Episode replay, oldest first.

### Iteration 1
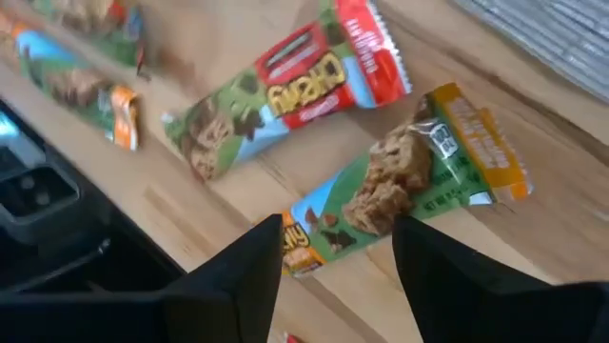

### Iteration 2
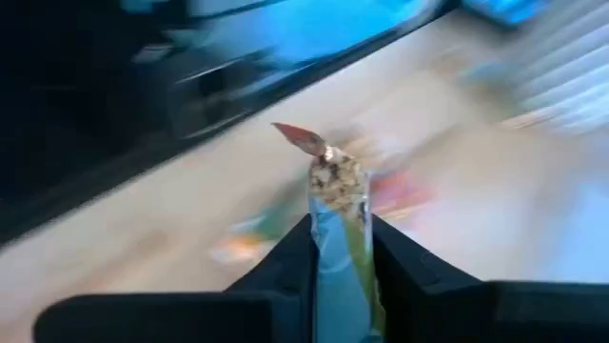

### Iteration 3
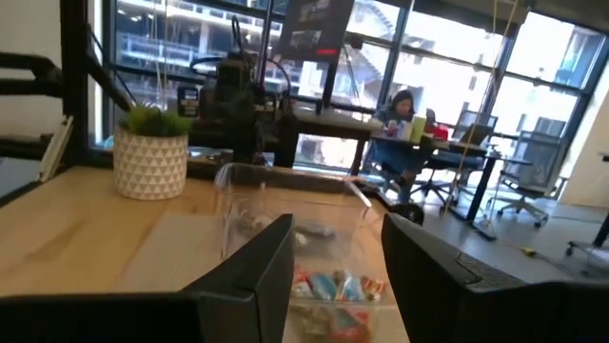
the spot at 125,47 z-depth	314.6 centimeters
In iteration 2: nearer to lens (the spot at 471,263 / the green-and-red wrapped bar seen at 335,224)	the green-and-red wrapped bar seen at 335,224
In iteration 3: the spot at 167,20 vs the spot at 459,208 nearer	the spot at 167,20
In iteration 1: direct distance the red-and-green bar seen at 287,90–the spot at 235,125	3.2 centimeters
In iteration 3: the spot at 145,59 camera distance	319.6 centimeters
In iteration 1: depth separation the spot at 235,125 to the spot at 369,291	2.2 centimeters
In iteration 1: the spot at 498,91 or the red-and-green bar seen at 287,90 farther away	the red-and-green bar seen at 287,90
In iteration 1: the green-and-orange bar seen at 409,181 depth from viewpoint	10.7 centimeters
